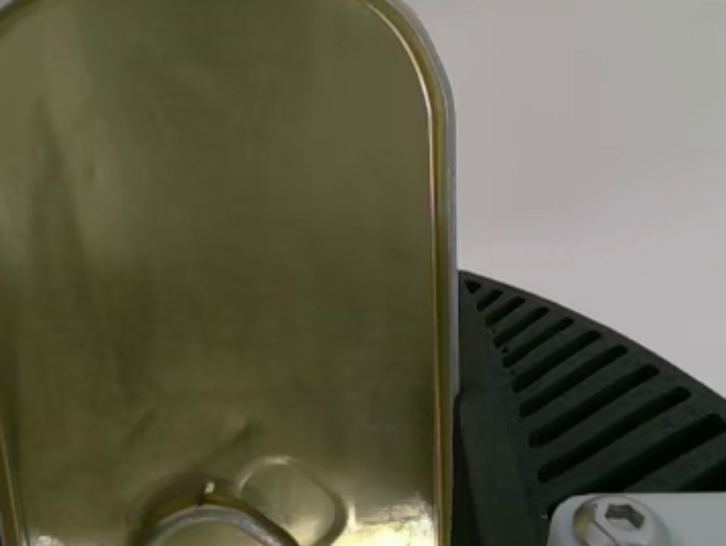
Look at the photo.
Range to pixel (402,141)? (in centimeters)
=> 8.6 centimeters, roughly.
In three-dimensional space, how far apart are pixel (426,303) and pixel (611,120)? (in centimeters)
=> It comes to 18.7 centimeters.
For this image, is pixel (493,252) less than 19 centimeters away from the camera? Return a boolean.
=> False
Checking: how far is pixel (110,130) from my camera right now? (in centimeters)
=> Depth: 8.0 centimeters.
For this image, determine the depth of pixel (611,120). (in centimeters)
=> 25.5 centimeters from the camera.
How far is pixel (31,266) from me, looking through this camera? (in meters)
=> That's 0.081 meters.
